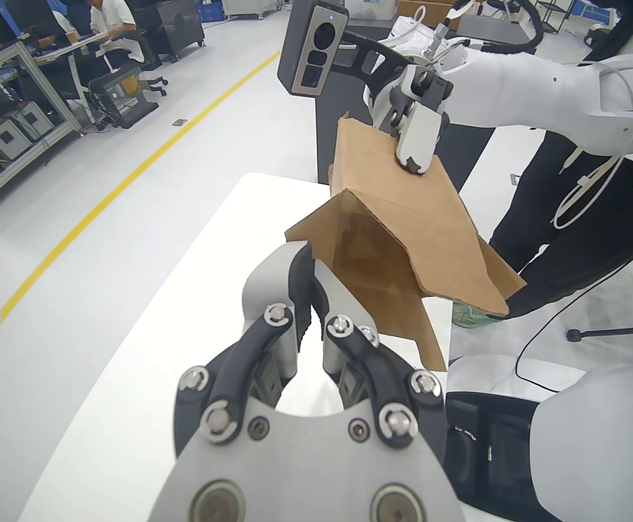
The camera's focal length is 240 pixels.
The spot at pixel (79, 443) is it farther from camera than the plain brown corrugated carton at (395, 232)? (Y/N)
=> Y.
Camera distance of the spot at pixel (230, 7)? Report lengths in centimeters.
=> 420.9
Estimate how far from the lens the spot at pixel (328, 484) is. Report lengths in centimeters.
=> 5.4
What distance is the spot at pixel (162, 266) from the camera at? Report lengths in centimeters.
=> 135.2
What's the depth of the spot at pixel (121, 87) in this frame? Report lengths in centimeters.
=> 213.7
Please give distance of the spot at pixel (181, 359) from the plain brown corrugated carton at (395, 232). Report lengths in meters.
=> 0.475
